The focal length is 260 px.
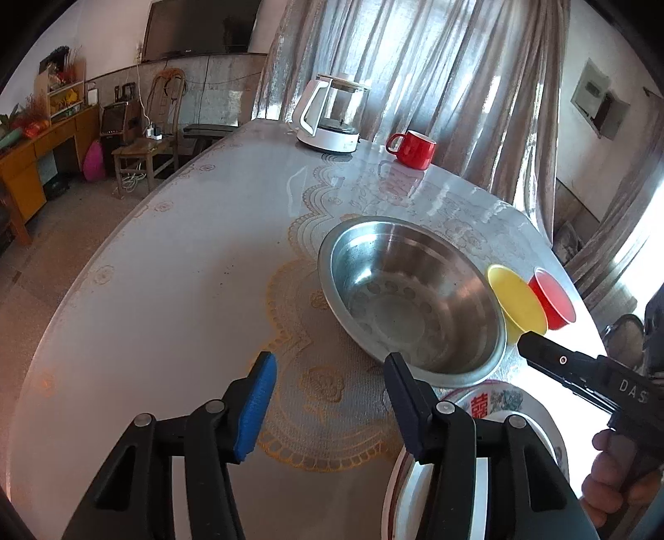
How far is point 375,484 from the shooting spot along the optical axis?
132 mm

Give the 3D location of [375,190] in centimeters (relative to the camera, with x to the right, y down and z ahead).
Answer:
(7.7, -16.9, 40.8)

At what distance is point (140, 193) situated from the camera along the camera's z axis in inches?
57.98

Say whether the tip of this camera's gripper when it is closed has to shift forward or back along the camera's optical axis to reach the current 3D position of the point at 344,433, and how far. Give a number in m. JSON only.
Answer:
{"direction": "forward", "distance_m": 0.023}

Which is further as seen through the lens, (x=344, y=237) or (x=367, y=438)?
(x=344, y=237)

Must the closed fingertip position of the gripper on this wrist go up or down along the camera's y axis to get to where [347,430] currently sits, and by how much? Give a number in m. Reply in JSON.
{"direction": "down", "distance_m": 0.061}

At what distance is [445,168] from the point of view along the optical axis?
1527 mm

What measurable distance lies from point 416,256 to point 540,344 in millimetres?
147

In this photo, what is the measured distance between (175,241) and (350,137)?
407 millimetres

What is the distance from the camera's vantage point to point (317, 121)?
421mm

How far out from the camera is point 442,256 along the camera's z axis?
0.780 ft

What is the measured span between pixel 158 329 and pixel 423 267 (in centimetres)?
24.7

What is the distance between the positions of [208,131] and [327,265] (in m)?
1.802

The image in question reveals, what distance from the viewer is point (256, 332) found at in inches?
7.39

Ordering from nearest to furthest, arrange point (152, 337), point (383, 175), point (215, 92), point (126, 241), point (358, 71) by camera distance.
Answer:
point (152, 337), point (126, 241), point (383, 175), point (358, 71), point (215, 92)

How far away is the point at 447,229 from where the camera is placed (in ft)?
1.282

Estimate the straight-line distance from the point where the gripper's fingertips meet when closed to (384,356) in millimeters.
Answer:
32

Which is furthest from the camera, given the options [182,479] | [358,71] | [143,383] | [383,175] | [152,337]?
[358,71]

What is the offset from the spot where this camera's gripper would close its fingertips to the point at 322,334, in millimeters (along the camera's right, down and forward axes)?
(-6, 1, 71)

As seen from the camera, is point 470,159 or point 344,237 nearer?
point 344,237

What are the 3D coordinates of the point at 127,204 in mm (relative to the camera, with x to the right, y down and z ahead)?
(-1498, -630, 1360)

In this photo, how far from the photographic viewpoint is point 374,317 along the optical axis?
224mm

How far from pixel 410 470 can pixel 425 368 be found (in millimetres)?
100

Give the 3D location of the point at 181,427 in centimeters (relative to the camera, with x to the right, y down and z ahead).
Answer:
(-5.1, 4.7, 6.7)

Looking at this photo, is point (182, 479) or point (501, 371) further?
point (501, 371)

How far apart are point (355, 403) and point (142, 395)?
0.153 m

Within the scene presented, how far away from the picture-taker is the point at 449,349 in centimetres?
21.1
